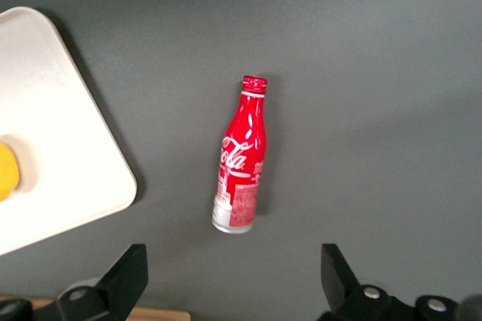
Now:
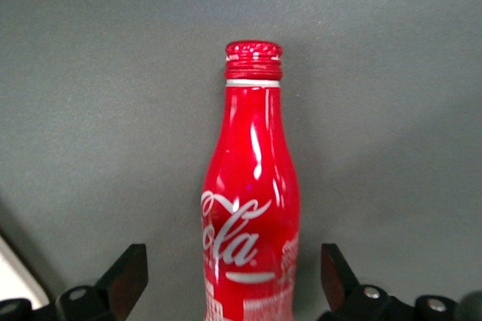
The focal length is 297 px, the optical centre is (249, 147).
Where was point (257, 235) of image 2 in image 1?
[245, 157]
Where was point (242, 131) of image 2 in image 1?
[245, 114]
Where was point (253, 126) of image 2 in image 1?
[250, 113]
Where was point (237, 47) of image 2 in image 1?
[248, 79]
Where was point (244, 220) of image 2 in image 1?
[241, 150]
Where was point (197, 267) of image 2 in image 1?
[212, 177]
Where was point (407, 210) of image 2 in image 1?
[317, 162]
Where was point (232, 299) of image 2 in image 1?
[231, 183]
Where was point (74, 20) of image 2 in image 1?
[171, 48]
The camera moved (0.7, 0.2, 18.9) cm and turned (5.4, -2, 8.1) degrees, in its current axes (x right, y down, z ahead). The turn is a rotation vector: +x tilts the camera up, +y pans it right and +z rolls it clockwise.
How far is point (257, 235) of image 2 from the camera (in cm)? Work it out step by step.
Match in image 1: (245, 157)
Lens distortion: small
With the camera's turn undone = (245, 157) rotated by (-5.4, 2, -8.1) degrees = (259, 185)
Disparity in y = 185 − 235 = -50 px
Pixels from centre = 185 − 147 = 38 px
Depth = (focal length × move down − pixels from centre × move ahead) ÷ disparity = (297 × 0.2 − 38 × 18.9) ÷ (-50) = (59.4 − 718.2) ÷ (-50) = -658.8 ÷ (-50) = 13.2 cm
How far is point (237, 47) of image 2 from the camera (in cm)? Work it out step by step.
Match in image 1: (248, 79)
Lens distortion: small
With the camera's turn undone = (248, 79) rotated by (-5.4, 2, -8.1) degrees = (251, 108)
Disparity in y = 108 − 47 = 61 px
Pixels from centre = 108 − 147 = -39 px
Depth = (focal length × move down − pixels from centre × move ahead) ÷ disparity = (297 × 0.2 − (-39) × 18.9) ÷ 61 = (59.4 − (-737.1)) ÷ 61 = 796.5 ÷ 61 = 13.1 cm
